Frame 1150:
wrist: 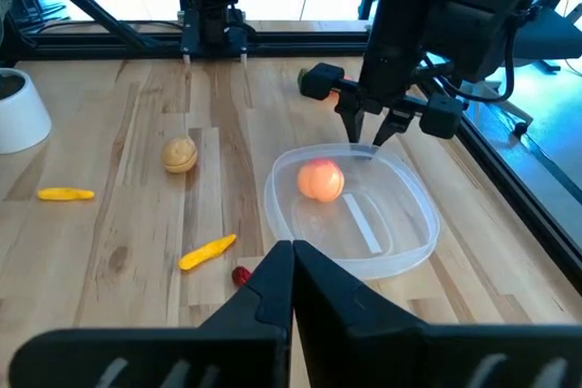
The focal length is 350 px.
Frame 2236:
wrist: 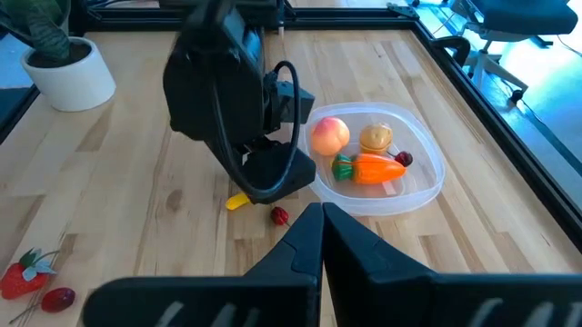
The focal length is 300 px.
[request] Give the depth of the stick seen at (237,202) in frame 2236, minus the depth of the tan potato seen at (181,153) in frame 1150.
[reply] -3.2 inches
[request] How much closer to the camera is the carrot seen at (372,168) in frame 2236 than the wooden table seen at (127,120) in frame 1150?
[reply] 6.3 inches
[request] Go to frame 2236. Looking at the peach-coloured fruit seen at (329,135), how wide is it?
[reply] Around 2.1 inches
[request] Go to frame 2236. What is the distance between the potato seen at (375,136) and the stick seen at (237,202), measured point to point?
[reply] Around 7.7 inches
